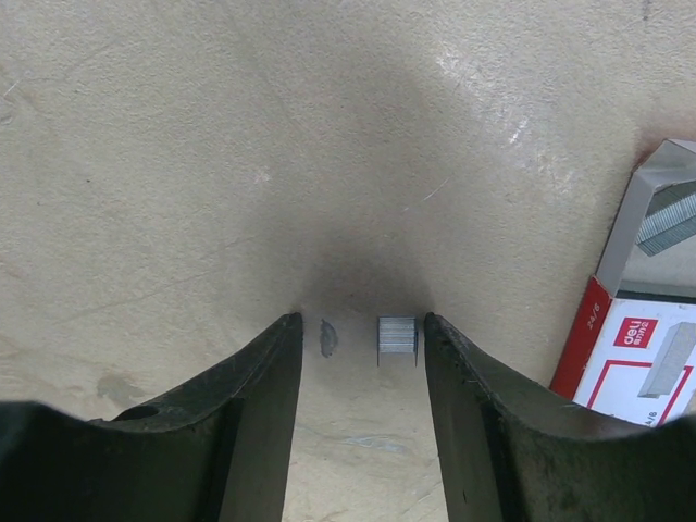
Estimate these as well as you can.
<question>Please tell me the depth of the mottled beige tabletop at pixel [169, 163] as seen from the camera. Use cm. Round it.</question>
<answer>13</answer>
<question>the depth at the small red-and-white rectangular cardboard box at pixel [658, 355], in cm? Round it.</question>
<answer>13</answer>
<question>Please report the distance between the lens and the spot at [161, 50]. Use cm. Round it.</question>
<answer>12</answer>
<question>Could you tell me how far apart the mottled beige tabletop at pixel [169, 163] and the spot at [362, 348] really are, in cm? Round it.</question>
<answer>8</answer>
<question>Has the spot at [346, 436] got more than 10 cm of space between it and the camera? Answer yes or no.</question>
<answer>Yes.</answer>
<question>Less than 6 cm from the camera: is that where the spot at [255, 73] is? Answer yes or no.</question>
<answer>No.</answer>
